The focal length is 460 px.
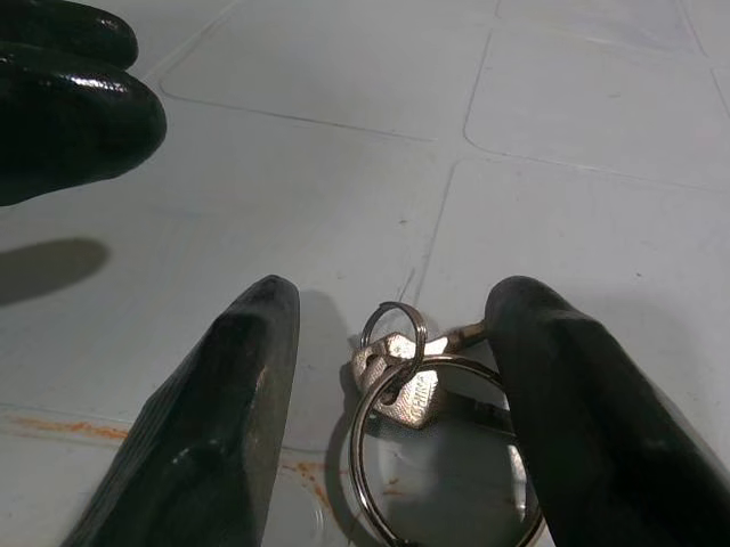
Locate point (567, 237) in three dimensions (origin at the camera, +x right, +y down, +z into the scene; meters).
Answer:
(0.059, -0.010, 0.136)

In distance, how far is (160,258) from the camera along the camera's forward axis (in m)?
0.118

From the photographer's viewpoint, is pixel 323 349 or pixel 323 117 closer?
pixel 323 349

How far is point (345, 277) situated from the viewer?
0.119m

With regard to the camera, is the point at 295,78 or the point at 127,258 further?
the point at 295,78

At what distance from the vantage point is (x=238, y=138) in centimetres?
14.8

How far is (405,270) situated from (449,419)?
0.131 feet

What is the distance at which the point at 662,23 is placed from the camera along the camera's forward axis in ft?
0.800

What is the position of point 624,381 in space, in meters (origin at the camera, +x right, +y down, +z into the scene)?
(0.036, 0.015, 0.064)

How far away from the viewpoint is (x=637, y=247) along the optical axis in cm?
13.6

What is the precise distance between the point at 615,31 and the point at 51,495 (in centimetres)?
28.5

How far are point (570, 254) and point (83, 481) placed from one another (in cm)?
12.8

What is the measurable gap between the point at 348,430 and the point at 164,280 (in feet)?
0.191

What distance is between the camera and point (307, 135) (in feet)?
0.499

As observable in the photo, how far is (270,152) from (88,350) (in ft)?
0.252

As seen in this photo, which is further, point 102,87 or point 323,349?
point 323,349

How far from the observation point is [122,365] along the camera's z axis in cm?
10.0

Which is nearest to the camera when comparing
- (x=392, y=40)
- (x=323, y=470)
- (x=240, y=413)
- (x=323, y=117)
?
(x=240, y=413)

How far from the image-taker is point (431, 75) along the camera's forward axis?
0.603 feet

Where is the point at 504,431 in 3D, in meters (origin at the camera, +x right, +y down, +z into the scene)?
(0.030, 0.034, 0.099)

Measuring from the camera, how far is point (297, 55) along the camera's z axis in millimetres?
182

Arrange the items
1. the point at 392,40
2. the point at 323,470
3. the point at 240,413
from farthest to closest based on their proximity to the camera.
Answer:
the point at 392,40, the point at 323,470, the point at 240,413

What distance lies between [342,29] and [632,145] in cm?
12.7
